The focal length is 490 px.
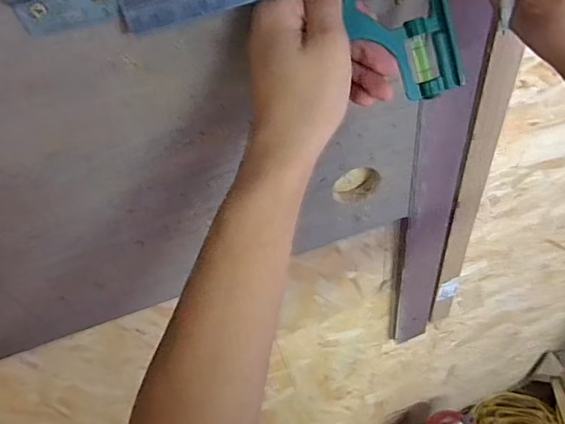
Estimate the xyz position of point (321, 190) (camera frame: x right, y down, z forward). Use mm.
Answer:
(40, -21, 482)

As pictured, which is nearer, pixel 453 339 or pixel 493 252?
pixel 493 252

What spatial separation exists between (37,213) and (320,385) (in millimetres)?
662

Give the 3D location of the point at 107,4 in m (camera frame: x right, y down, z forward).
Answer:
(-0.099, -0.119, 0.297)

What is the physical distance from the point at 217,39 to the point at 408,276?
45.4 cm

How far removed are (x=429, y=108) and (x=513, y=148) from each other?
201mm

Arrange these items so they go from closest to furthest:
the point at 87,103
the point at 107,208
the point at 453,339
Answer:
the point at 87,103
the point at 107,208
the point at 453,339

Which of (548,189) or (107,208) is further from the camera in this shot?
(548,189)

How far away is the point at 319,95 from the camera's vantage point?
11.18 inches

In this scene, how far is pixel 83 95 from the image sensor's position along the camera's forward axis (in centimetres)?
33.8

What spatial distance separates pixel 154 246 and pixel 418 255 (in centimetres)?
35.1

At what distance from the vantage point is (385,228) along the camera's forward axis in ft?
2.029

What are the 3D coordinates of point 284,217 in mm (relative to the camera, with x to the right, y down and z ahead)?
(3, 4, 301)

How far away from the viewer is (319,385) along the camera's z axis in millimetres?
916

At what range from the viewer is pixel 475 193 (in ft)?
1.881

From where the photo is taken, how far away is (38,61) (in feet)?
1.030

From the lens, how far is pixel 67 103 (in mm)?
339

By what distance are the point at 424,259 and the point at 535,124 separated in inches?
8.87

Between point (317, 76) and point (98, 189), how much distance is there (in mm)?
211

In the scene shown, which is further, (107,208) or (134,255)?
(134,255)

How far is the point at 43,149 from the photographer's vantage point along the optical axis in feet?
1.169

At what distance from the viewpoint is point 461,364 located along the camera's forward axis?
1.141 m

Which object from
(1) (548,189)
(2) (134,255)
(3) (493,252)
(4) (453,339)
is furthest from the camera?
(4) (453,339)
